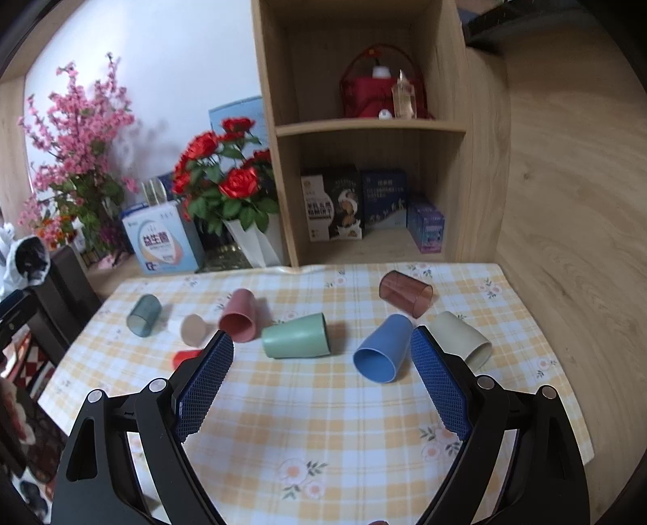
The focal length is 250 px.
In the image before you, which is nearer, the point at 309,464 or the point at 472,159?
the point at 309,464

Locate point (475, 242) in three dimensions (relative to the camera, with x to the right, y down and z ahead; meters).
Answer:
(0.394, -0.066, 0.539)

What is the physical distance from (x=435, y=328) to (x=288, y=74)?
734mm

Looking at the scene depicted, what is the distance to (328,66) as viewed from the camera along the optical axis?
1.981 ft

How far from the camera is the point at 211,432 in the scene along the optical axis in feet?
0.942

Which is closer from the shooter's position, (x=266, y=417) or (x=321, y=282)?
(x=266, y=417)

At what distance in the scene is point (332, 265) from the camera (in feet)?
2.032

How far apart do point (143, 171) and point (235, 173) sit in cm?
76.6

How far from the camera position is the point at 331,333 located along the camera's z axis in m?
0.446

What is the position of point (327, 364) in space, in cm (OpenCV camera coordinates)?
(1.4, 15.7, 38.7)

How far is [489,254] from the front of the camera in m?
0.550

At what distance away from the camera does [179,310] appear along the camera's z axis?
1.790ft

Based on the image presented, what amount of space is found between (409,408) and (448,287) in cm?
31.1

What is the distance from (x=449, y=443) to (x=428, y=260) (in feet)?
1.642

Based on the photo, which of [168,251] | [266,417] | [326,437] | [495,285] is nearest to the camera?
[326,437]

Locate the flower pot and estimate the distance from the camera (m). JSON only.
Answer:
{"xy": [255, 242], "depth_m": 0.598}

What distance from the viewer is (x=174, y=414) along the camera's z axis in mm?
62

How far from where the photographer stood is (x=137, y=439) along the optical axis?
255 millimetres

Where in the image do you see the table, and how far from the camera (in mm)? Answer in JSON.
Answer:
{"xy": [324, 424], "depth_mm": 297}
